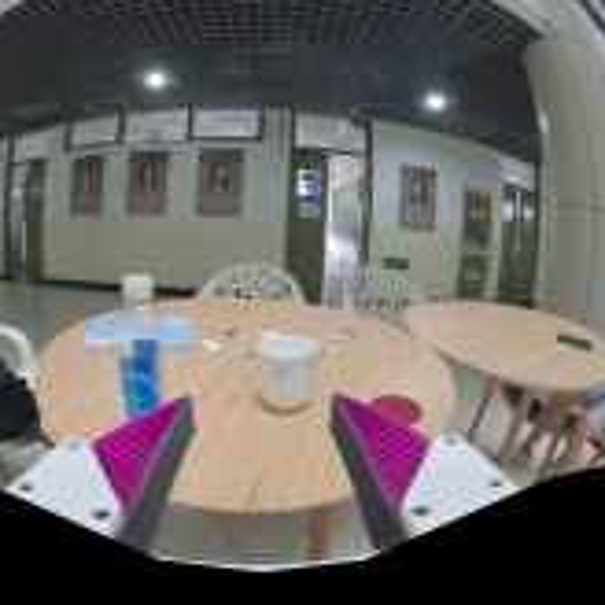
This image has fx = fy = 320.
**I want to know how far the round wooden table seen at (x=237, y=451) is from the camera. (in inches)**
14.2

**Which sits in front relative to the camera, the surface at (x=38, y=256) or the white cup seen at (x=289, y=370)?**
white cup seen at (x=289, y=370)

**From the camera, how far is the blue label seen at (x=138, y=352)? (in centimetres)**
28.6

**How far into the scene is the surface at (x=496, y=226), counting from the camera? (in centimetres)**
468.1

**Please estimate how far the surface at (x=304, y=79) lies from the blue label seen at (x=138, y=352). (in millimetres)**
3414

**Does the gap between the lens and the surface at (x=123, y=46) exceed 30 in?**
yes

